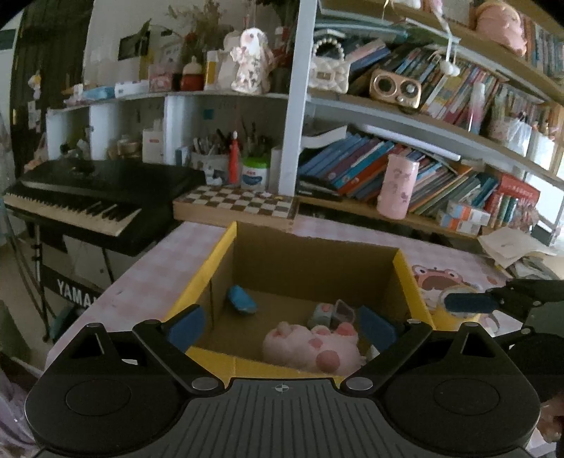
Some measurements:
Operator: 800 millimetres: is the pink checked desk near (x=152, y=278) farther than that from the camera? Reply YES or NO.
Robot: NO
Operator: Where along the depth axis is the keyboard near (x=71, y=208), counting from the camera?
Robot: ~555 millimetres
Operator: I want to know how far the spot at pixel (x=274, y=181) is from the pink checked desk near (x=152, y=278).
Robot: ~462 millimetres
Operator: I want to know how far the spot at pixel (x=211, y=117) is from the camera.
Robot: ~891 millimetres
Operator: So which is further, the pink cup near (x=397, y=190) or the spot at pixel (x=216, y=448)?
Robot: The pink cup near (x=397, y=190)
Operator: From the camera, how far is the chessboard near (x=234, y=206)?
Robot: ~579 millimetres
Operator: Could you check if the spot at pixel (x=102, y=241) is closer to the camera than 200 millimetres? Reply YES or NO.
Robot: NO
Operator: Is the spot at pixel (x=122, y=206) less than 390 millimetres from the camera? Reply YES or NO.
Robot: NO
